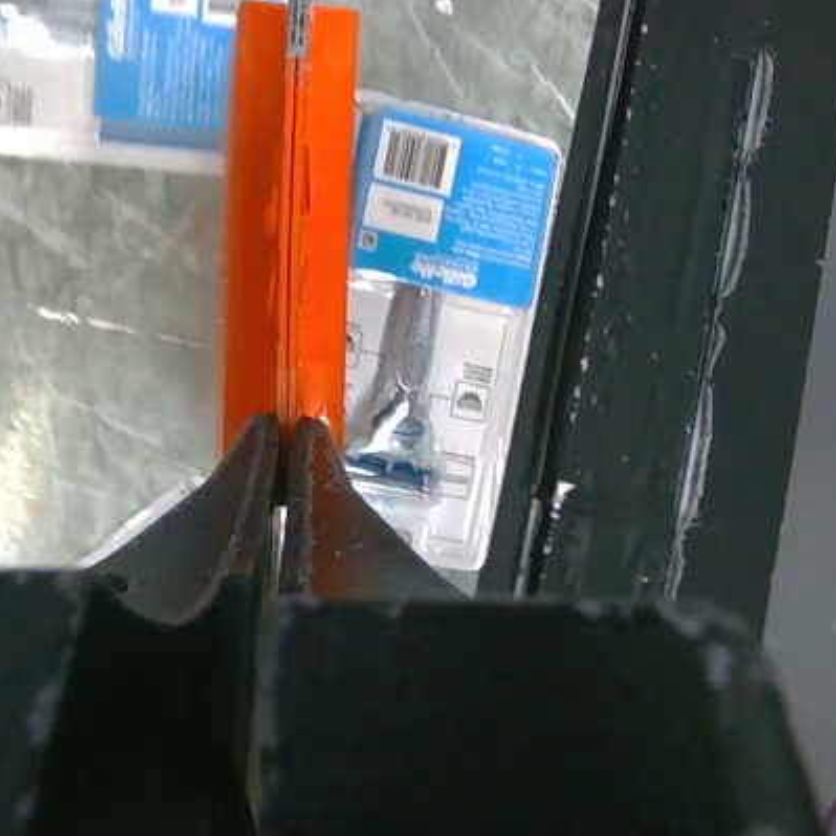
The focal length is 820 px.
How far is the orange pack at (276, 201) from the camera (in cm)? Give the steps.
Real size ≈ 2.3 cm
Edge pixels: (227, 199), (349, 204)
Apparent size = √((349 - 227)² + (204 - 199)²) = 122 px
Depth = focal length · real size / apparent size = 820 · 2.3 / 122 = 15.5 cm
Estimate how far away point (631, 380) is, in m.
0.380
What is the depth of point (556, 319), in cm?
37.7
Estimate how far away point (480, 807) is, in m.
0.028
